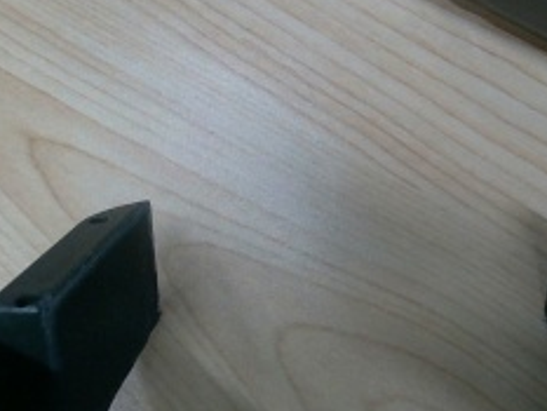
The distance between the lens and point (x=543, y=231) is 10.6 centimeters.
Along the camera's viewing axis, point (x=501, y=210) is 10.9 centimeters out.
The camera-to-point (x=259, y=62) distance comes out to 13.4 centimeters.
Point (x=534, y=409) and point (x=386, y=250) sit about 4.0 centimeters from each other.
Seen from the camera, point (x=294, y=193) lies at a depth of 11.4 centimeters.
